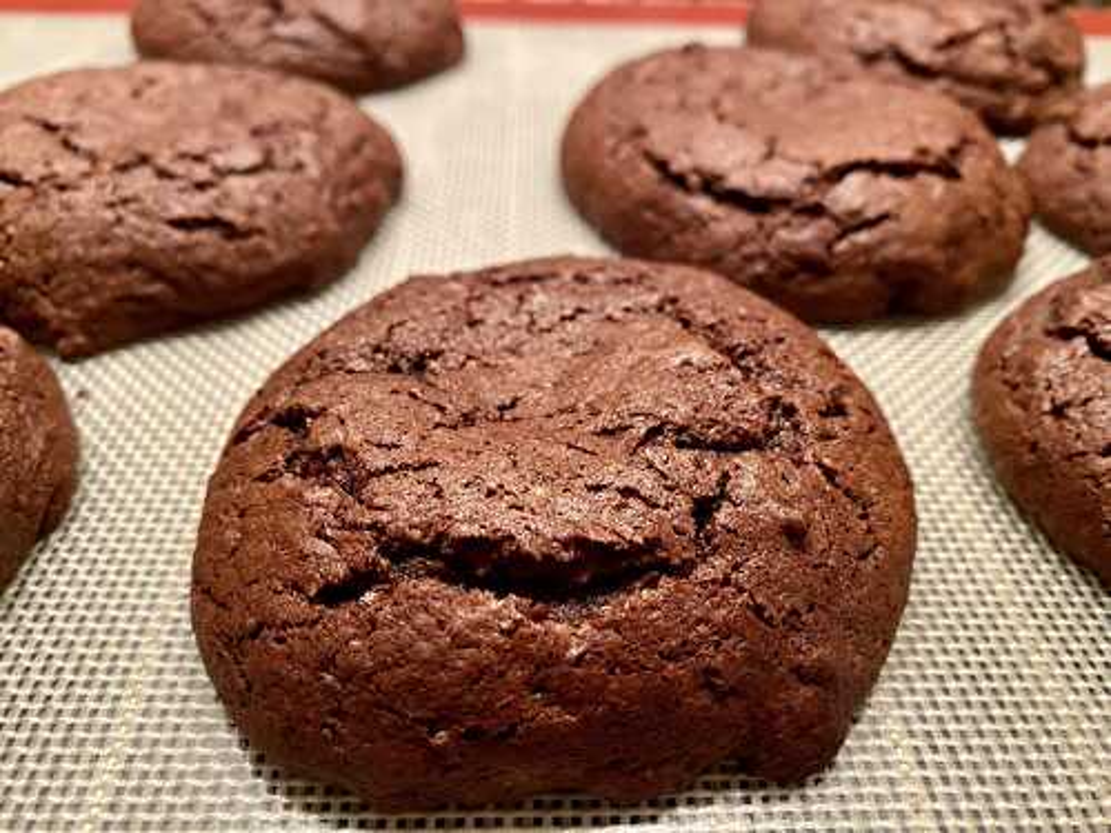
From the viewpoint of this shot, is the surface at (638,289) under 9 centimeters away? No.
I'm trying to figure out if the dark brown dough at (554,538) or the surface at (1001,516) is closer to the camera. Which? The dark brown dough at (554,538).
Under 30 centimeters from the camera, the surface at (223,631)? Yes.
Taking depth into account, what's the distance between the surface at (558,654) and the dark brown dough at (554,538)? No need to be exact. 1 centimeter.
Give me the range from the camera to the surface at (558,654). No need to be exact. 16 centimeters.
